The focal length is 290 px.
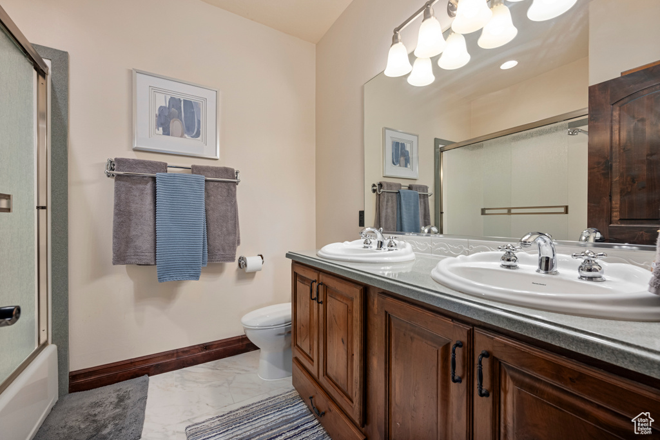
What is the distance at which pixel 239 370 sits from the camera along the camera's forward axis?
1.93 meters

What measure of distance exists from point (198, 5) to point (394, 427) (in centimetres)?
266

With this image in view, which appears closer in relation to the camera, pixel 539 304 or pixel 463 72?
pixel 539 304

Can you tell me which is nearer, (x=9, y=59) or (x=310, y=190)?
(x=9, y=59)

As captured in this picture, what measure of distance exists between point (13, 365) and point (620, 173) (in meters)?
2.39

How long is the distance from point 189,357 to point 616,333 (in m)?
2.20

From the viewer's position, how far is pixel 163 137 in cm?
189

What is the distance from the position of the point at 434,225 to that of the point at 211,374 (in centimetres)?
167

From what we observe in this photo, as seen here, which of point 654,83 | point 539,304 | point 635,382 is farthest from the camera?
point 654,83

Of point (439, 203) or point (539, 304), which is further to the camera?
point (439, 203)

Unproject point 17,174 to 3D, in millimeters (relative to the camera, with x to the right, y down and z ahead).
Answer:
(-1407, -204, 1301)

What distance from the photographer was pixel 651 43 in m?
0.82

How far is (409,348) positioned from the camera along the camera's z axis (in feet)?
2.83

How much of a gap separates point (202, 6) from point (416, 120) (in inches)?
68.3

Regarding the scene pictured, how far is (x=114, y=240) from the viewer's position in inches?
65.5

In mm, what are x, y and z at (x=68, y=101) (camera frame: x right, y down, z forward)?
(-1501, -679, 1661)

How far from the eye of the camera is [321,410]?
1343 mm

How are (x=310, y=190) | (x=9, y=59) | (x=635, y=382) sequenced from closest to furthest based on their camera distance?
(x=635, y=382), (x=9, y=59), (x=310, y=190)

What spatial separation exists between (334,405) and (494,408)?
30.8 inches

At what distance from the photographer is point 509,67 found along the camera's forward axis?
1.16 m

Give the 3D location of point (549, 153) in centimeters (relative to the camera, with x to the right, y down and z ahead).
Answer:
(79, -24, 104)

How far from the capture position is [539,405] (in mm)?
562

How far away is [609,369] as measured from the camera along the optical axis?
0.49 m
